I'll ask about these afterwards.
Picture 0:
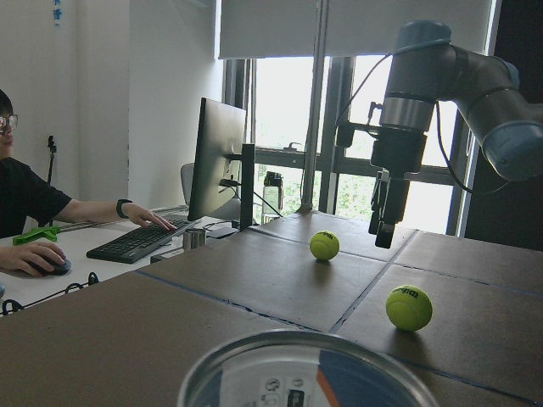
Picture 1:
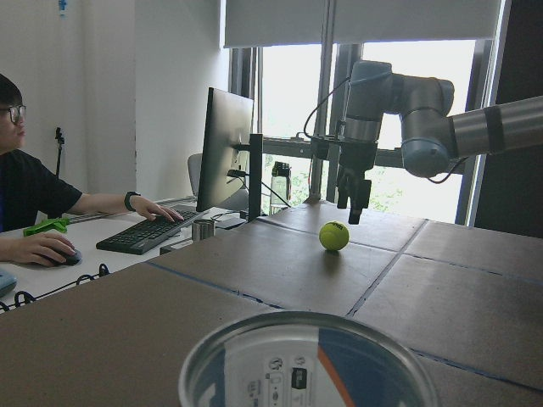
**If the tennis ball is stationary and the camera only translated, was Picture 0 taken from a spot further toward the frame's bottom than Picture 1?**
no

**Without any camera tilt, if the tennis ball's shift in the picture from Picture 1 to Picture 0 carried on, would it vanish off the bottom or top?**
bottom

